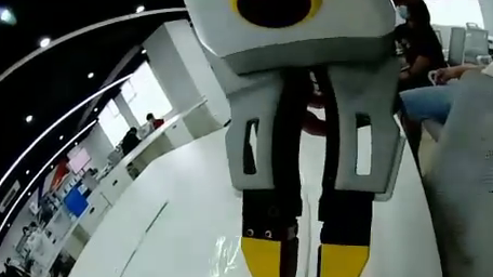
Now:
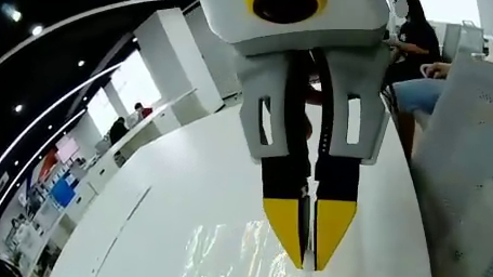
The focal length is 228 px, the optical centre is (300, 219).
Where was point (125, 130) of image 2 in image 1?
[138, 140]
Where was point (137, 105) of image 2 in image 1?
[149, 116]
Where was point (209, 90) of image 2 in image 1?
[219, 102]
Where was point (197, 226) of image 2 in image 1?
[220, 237]
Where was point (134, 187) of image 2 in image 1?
[150, 201]
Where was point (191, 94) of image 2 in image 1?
[202, 106]
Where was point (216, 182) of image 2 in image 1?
[236, 196]
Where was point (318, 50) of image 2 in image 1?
moved
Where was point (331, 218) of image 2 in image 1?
moved
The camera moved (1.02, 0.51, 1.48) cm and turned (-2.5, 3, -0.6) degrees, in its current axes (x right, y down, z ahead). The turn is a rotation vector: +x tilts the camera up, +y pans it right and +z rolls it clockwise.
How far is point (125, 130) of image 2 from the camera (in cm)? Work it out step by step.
In image 1: (138, 140)
Lens distortion: too large to triangulate
Depth ≈ 310.3 cm
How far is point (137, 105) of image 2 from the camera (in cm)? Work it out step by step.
In image 1: (149, 116)
Lens distortion: too large to triangulate
Depth ≈ 361.9 cm
